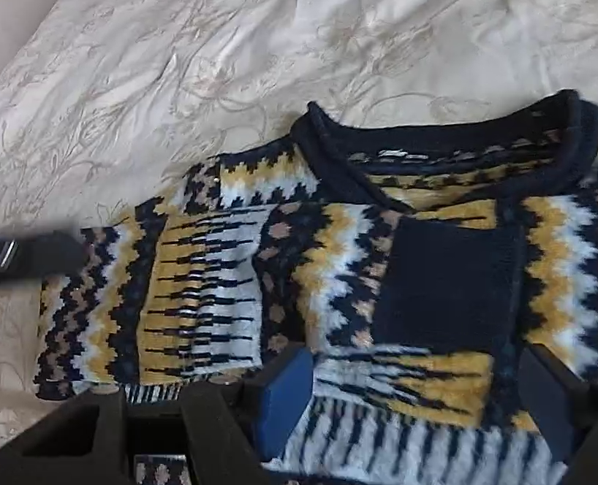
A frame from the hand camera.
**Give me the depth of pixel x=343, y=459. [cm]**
Around 24.5 cm.

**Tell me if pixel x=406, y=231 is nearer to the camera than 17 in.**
Yes.

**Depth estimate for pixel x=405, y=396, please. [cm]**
Around 24.4 cm.

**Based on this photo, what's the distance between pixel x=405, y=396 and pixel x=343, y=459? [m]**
Around 0.043 m.

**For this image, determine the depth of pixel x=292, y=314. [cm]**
Around 29.1 cm.

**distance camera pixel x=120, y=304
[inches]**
Around 13.7 in.

